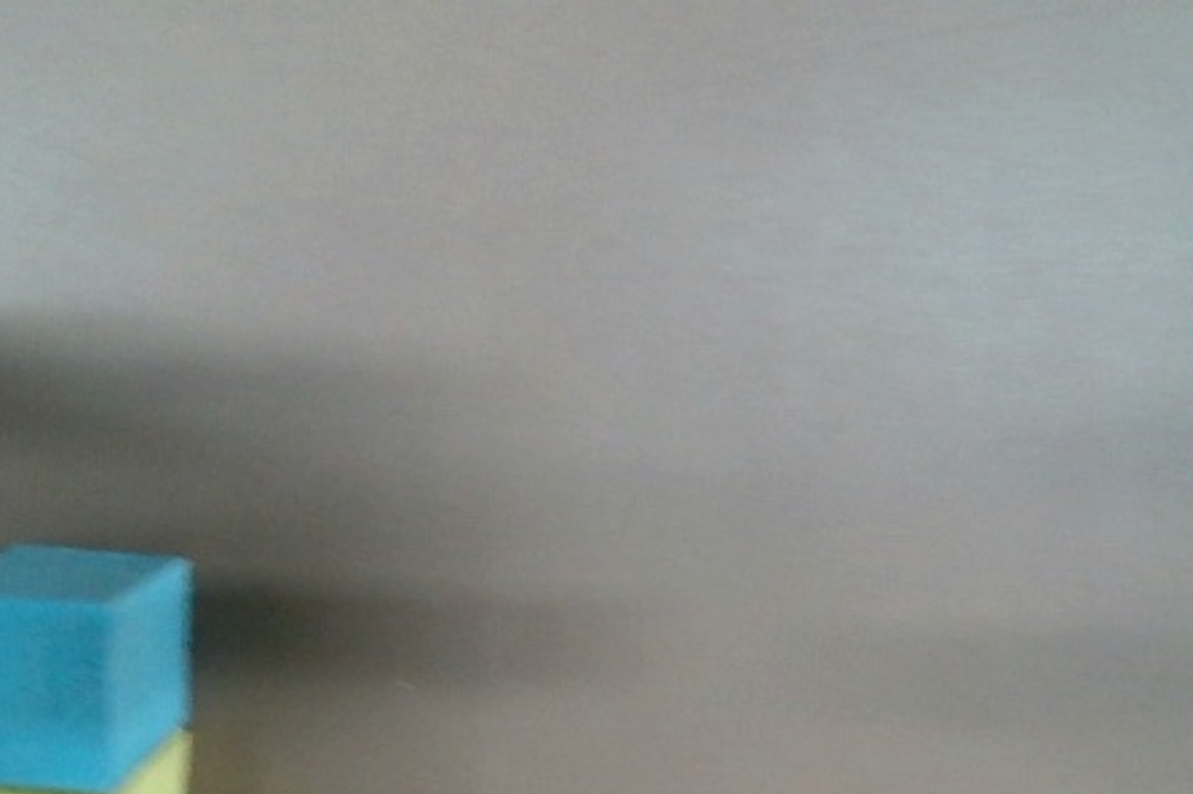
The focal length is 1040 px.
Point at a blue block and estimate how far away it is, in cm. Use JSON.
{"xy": [49, 648], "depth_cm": 30.7}
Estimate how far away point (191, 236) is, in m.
0.346
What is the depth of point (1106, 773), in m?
0.399
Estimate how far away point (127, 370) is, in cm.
35.2
